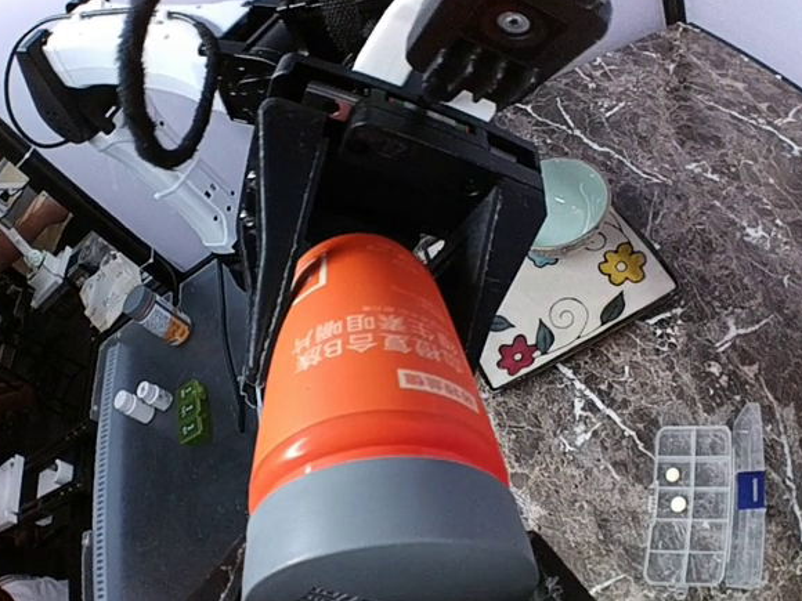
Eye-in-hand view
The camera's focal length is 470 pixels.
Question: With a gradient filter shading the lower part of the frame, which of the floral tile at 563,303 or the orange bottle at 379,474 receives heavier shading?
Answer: The orange bottle

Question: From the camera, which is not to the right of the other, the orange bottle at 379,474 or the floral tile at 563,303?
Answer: The orange bottle

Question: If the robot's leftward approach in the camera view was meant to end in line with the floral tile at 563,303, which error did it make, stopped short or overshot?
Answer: Overshot

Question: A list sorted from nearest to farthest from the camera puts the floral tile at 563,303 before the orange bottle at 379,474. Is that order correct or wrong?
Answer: Wrong

